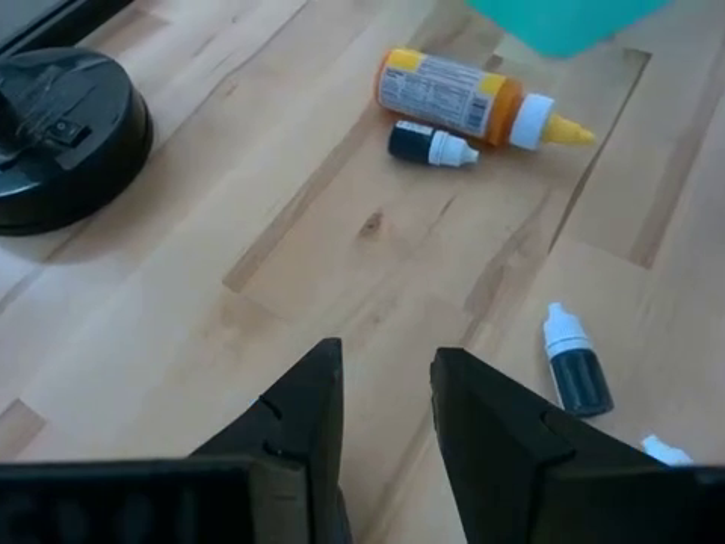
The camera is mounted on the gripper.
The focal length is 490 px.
- direct distance the point at (523, 293)–the point at (615, 153) (cm): 10.6
- the point at (615, 153) depth value (cm): 27.2
- distance from camera to the point at (502, 306) (cm): 23.0
- the point at (520, 62) camera range (cm): 31.5
- front-most of the point at (431, 307), the point at (30, 70): point at (431, 307)
- the point at (367, 487) z distance from camera (cm): 19.3
